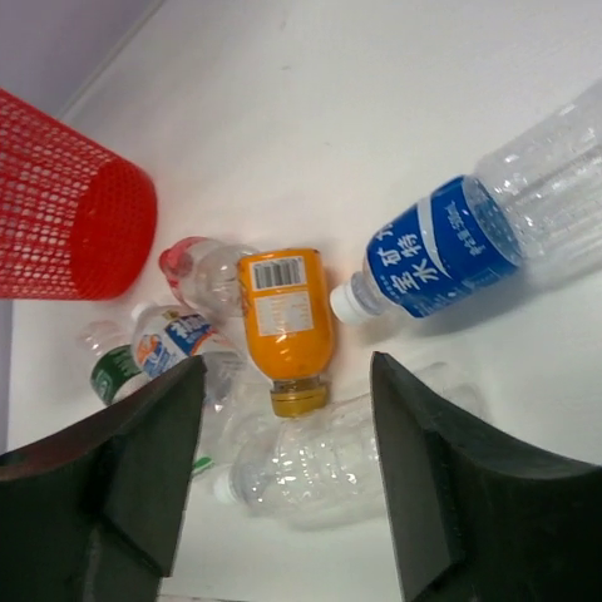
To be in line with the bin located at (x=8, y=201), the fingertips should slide 26 cm to the left.
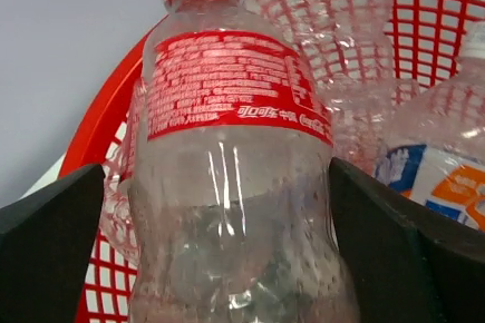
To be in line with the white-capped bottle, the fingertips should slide 10 cm to the right.
